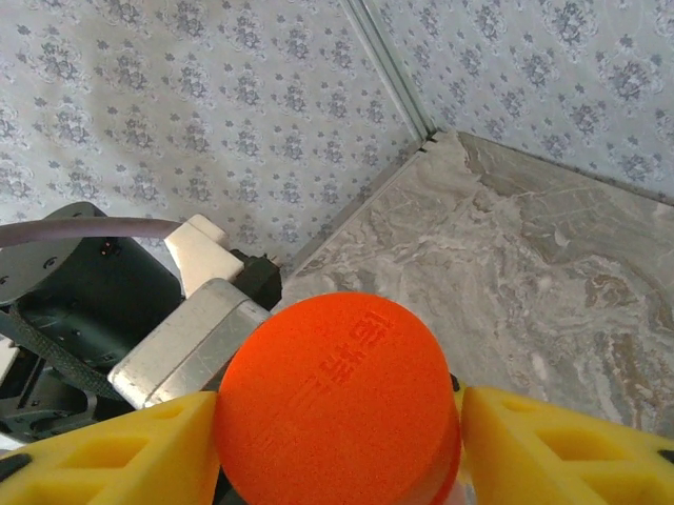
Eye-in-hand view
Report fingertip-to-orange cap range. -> 13 millimetres
